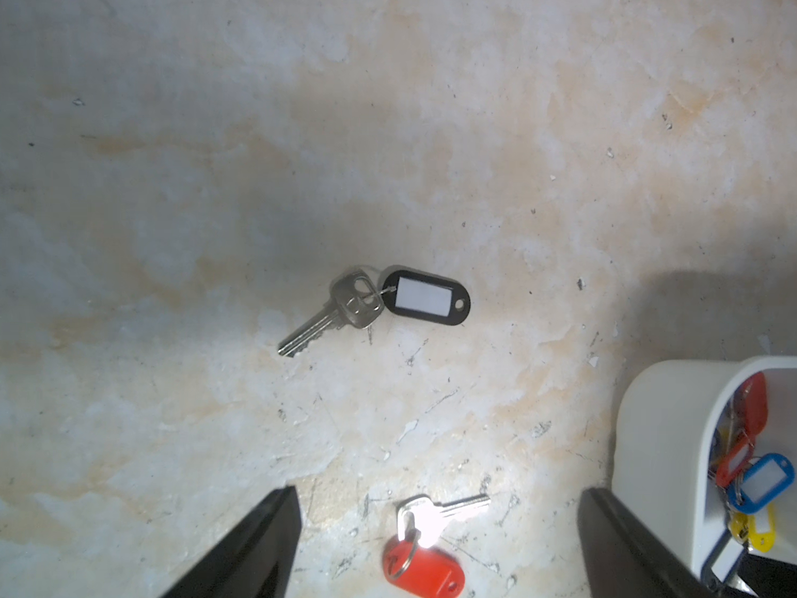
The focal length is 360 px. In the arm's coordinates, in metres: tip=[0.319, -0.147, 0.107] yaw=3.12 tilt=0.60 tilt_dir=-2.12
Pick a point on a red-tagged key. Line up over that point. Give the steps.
Red-tagged key: at (425, 572)
Spot straight below the gripper: (392, 413)
Offset right in the image: about 0.018 m
Offset up in the image: about -0.078 m
Image right, in the arm's axes = (cos(yaw), sin(yaw)) = (cos(3.12), sin(3.12)) = (-1.000, 0.022)
Image up, in the arm's axes = (-sin(yaw), cos(yaw)) = (-0.022, -1.000)
Move = offset right * image right + offset up * image up = 0.018 * (-1.000, 0.022) + (-0.078) * (-0.022, -1.000) = (-0.016, 0.078) m
New position = tip + move = (0.319, -0.147) + (-0.016, 0.078) = (0.303, -0.069) m
Distance to move = sqrt((-0.016)^2 + 0.078^2) = 0.080 m
Already lined up (within 0.02 m)? 0.080 >= 0.02, so no
